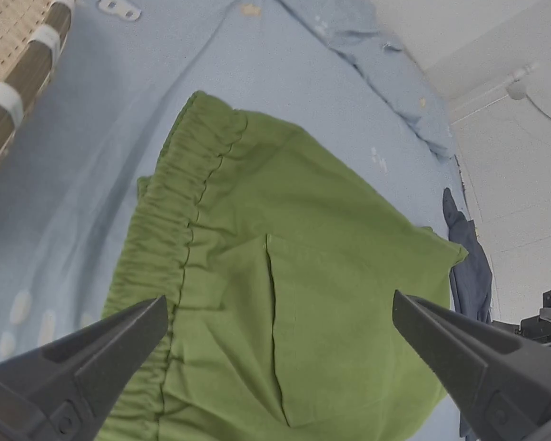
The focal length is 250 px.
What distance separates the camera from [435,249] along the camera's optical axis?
309mm

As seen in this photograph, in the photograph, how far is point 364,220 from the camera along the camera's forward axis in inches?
8.96

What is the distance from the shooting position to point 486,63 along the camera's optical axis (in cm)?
92.5

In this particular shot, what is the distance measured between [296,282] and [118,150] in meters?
0.144

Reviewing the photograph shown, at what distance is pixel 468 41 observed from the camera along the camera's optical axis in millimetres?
1044

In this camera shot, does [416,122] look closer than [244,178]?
No

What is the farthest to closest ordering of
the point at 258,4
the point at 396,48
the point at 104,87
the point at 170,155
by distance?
the point at 396,48, the point at 258,4, the point at 104,87, the point at 170,155

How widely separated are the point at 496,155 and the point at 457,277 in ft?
2.385

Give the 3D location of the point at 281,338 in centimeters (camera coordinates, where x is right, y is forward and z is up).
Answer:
(0.3, 14.1, -7.0)

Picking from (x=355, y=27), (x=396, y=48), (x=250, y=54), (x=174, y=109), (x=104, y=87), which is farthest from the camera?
(x=396, y=48)

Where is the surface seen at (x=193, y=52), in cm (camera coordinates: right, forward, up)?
(-7.8, 18.9, 15.3)

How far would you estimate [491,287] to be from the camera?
702mm

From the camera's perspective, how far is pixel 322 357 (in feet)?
0.508

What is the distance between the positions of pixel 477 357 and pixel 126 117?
206 mm

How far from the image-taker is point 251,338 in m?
0.129

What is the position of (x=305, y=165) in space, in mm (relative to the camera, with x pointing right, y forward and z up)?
(22, 171, 39)

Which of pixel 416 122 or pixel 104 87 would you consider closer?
pixel 104 87

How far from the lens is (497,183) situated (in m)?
0.778

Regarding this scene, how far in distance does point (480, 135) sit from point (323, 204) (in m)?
1.182

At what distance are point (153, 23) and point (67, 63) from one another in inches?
3.73

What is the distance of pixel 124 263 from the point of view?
0.101 meters

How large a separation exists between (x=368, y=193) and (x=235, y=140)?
12.9 centimetres

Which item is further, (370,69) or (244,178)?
(370,69)
